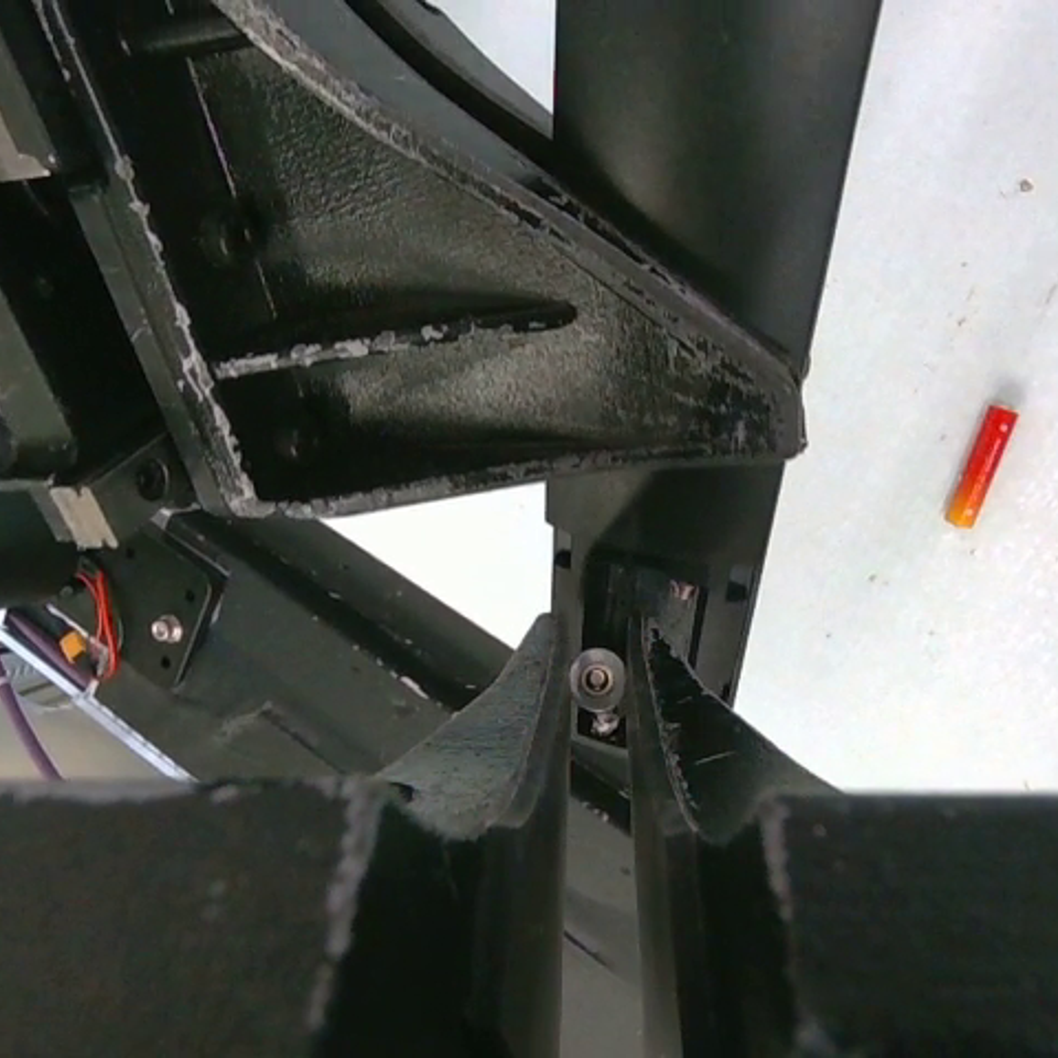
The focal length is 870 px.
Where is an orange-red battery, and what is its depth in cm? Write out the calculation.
Location: (997, 428)
Opposite edges: (957, 526), (1005, 407)
Size in pixels = sqrt((1005 - 957)^2 + (526 - 407)^2) = 128 px
Real size ≈ 4.3 cm
Depth = focal length * real size / size in pixels = 870 * 4.3 / 128 = 29.2 cm
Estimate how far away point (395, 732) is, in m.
0.40
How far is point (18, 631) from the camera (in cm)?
46.2
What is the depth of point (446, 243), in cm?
11.7
